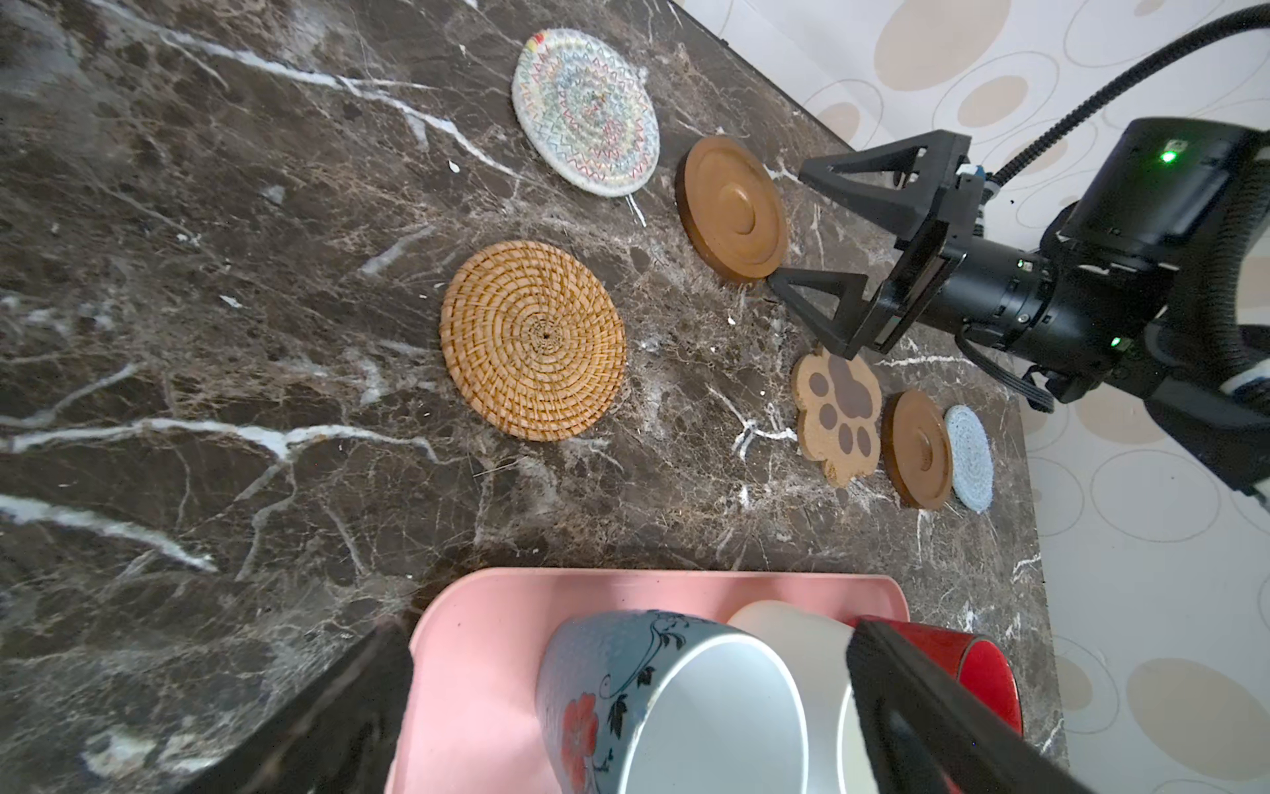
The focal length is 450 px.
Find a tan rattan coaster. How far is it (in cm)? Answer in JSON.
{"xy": [533, 339], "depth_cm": 24.5}
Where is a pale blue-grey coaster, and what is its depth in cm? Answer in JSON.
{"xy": [970, 457], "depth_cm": 49.3}
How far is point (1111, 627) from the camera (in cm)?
55.4
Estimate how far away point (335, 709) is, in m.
0.072
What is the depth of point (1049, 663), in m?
0.525
